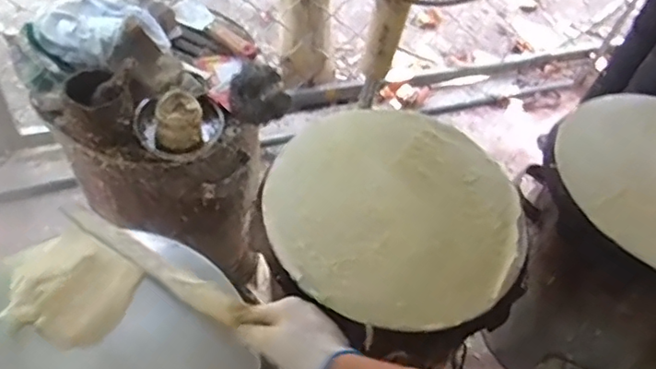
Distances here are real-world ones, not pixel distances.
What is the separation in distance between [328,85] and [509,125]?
0.688 metres

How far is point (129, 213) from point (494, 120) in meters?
1.489

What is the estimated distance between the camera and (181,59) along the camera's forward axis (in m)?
1.001

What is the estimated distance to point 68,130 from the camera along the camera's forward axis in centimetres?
88.5

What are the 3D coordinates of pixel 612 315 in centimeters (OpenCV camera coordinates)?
(46.5, 21.5, 92.3)

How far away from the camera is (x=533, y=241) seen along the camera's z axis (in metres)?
1.013

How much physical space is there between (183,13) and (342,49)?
137.8 cm

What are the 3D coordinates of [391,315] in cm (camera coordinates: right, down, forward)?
(8.0, 16.4, 71.1)

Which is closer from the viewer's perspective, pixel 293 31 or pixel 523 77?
pixel 293 31

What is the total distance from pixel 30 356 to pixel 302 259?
334 millimetres

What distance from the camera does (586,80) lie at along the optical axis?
2.311 meters

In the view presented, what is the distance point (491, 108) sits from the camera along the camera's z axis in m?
2.139

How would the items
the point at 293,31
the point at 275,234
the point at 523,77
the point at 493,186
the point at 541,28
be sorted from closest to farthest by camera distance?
the point at 275,234, the point at 493,186, the point at 293,31, the point at 523,77, the point at 541,28

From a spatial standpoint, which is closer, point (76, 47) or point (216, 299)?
point (216, 299)

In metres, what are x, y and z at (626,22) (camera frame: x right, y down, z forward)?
(1.310, -0.711, 2.481)

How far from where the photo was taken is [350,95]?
2.043m

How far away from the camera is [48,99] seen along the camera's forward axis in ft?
2.827

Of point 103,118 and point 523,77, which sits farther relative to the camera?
point 523,77

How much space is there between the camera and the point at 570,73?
2.310m

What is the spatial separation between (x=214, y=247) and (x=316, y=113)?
2.972ft

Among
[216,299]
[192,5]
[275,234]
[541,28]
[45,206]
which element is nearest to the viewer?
[216,299]

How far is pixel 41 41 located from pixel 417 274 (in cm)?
69.6

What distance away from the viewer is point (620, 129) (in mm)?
952
